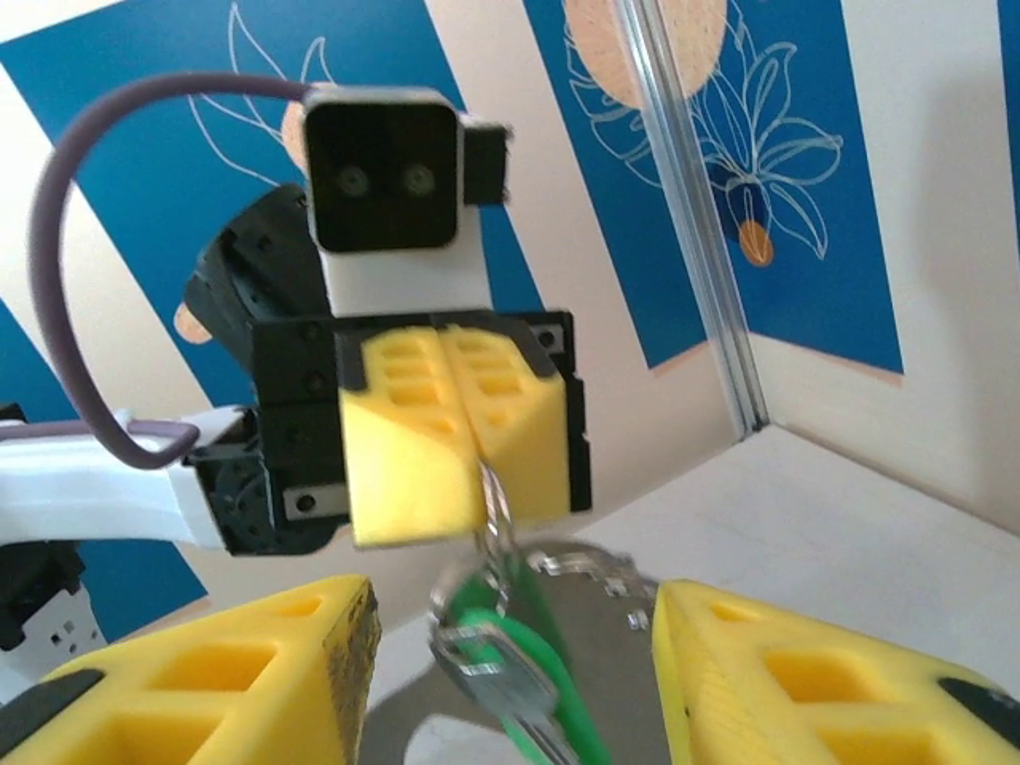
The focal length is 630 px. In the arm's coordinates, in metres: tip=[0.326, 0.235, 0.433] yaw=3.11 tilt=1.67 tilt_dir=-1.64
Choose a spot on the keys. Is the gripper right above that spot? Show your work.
Keys: pixel (507, 681)
Where the gripper would land: below the image
Error right in the image ≈ -0.009 m
Error up in the image ≈ 0.007 m
Image right, in the arm's axes = (cos(yaw), sin(yaw)) = (cos(3.11), sin(3.11)) = (-1.000, 0.032)
Image up, in the arm's axes = (-sin(yaw), cos(yaw)) = (-0.032, -1.000)
Move = error right * image right + error up * image up = -0.009 * (-1.000, 0.032) + 0.007 * (-0.032, -1.000) = (0.009, -0.007) m
Target = tip + move = (0.326, 0.235) + (0.009, -0.007) = (0.335, 0.228) m
Length of the move = sqrt(0.009^2 + (-0.007)^2) = 0.011 m
Lined up (within 0.02 m)? 0.011 < 0.02, so yes
